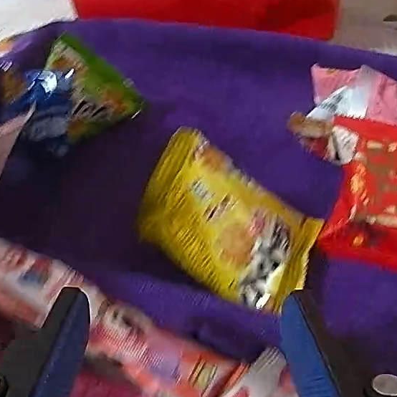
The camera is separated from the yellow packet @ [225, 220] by 171 millimeters.
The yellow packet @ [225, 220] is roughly 49 millimeters across.
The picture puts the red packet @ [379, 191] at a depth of 193 millimeters.
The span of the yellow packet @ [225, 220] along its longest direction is 79 millimeters.
